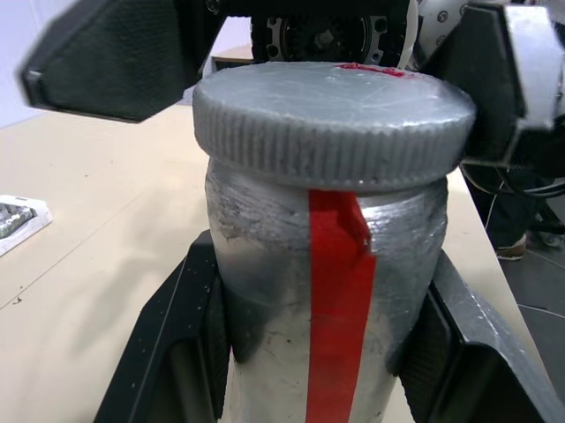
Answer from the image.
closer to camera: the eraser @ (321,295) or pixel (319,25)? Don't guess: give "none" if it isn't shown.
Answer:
none
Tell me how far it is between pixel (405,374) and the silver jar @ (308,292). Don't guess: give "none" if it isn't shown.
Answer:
3.4 cm
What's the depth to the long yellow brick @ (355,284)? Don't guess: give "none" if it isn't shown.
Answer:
none
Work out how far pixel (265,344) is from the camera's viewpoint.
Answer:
6.6 cm
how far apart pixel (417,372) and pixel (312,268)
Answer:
3.4 cm
